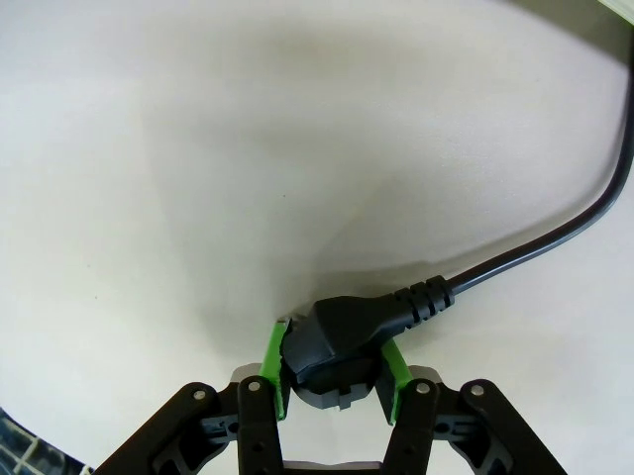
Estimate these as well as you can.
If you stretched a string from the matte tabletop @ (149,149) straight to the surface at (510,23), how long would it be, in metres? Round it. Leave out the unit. 0.15
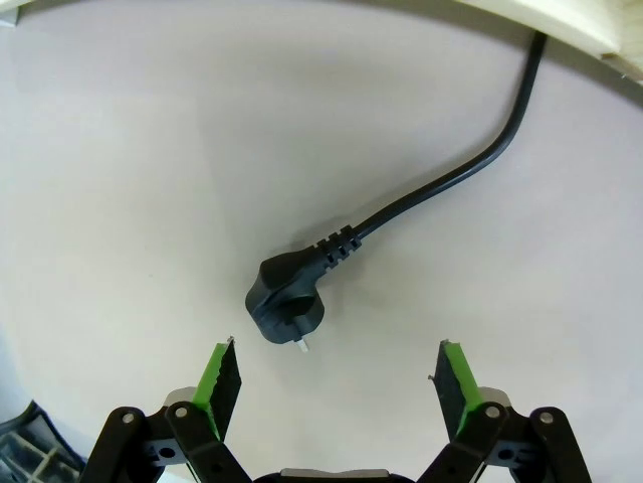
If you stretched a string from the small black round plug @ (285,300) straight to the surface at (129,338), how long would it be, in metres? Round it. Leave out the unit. 0.15
